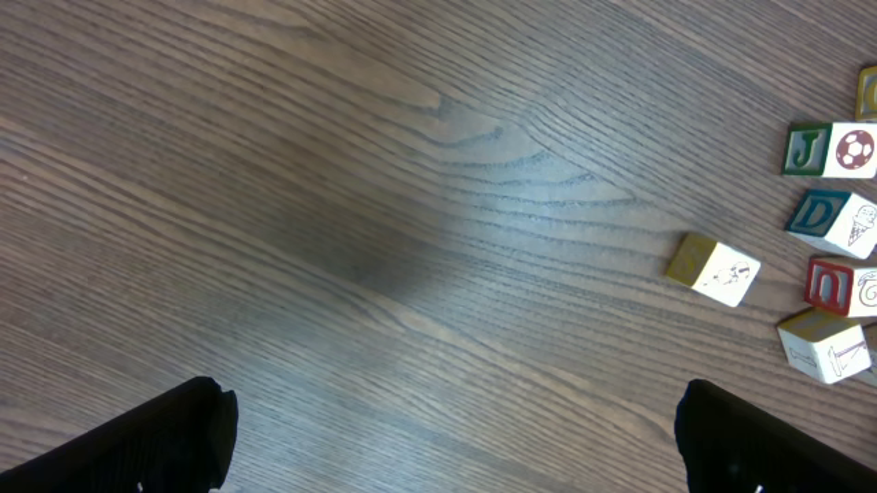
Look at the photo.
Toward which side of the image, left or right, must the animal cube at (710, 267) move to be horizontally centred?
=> left
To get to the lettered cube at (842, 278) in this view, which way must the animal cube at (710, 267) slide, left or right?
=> right
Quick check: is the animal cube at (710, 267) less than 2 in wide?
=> Yes
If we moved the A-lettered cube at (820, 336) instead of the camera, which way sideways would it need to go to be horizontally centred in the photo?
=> left
